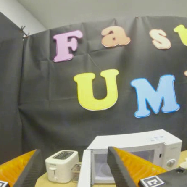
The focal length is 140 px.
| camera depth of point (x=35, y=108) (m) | 1.038 |
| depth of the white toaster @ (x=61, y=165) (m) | 0.592 |
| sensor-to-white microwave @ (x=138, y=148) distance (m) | 0.524 |
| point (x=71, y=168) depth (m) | 0.649 |
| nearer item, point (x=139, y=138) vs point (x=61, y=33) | point (x=139, y=138) |
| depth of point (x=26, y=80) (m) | 1.120 |
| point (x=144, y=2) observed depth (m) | 1.836 |
